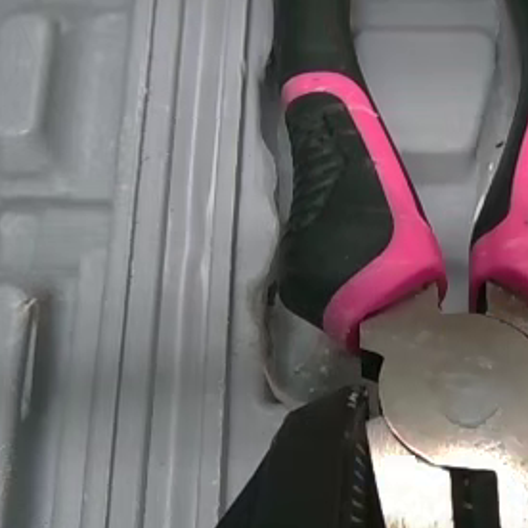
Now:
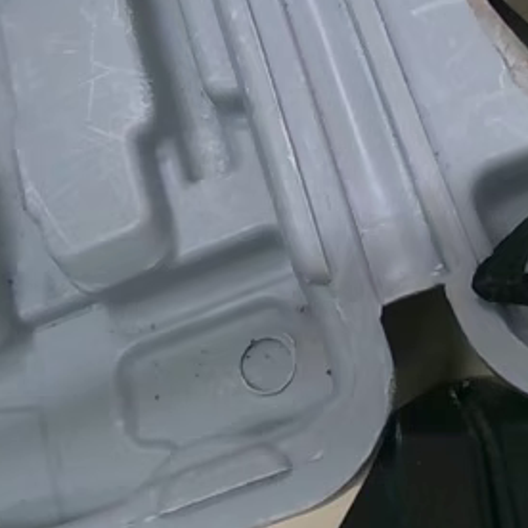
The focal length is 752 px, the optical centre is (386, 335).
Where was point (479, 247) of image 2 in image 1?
out of view
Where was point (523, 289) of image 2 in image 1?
out of view
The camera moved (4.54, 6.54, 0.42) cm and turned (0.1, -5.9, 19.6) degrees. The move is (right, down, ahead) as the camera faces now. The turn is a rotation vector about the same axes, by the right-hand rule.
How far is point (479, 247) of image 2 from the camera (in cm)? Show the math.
Match in image 1: out of view, so can't triangulate
Depth ≈ 8.3 cm
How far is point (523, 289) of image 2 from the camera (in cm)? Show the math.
Match in image 1: out of view, so can't triangulate
Depth ≈ 8.3 cm
